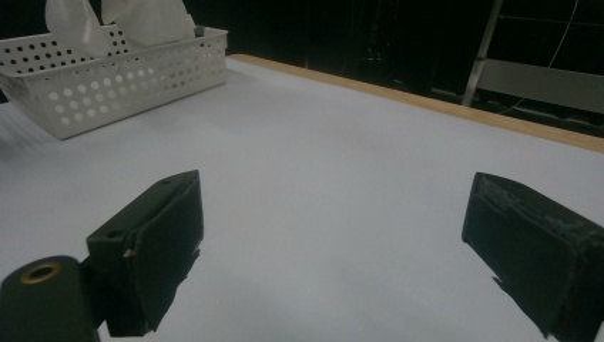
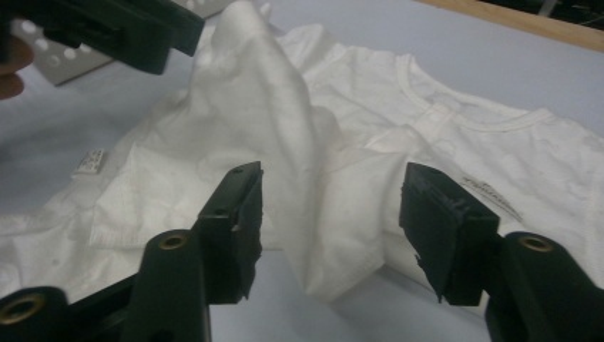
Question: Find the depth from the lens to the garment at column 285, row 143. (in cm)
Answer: around 13.6 cm

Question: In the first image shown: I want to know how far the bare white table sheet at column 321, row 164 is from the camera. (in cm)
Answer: around 33.3 cm

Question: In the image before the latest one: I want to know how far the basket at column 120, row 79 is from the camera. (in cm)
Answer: around 39.6 cm

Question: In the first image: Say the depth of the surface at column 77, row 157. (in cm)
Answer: around 34.8 cm

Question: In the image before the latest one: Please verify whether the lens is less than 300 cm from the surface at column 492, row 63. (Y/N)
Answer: Y

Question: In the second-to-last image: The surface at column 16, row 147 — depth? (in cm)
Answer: around 36.7 cm

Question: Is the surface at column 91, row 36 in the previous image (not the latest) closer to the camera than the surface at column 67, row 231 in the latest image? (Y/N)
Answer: N

